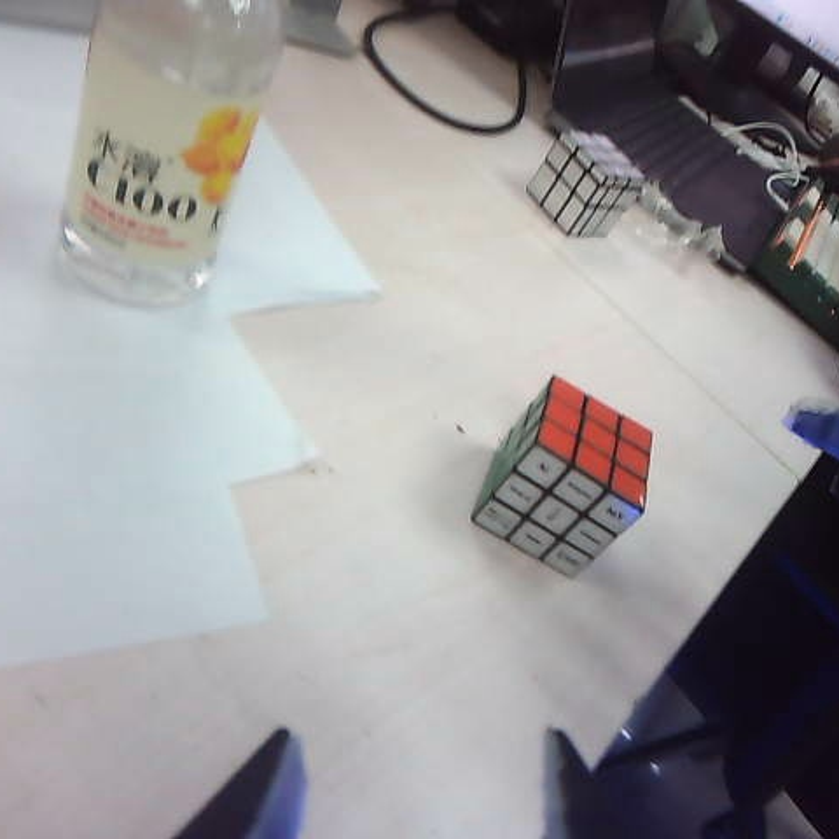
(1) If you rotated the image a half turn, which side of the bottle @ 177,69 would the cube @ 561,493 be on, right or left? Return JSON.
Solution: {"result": "left"}
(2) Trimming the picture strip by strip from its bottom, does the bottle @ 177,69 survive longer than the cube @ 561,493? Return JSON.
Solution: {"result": "yes"}
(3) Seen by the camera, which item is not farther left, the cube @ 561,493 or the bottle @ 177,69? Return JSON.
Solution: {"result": "the cube"}
